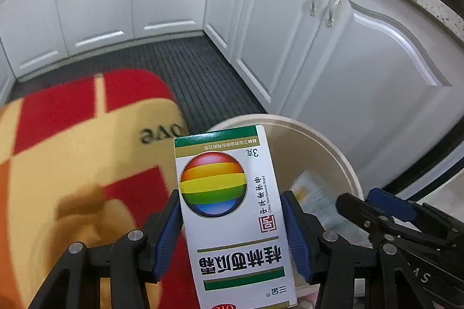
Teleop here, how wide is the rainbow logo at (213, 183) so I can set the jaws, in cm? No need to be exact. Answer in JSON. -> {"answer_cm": 3}
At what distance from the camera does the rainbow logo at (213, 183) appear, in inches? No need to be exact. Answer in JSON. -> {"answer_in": 4}
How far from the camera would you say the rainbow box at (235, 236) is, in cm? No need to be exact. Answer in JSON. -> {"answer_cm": 9}
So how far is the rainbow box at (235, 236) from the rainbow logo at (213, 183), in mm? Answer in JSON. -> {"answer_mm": 28}
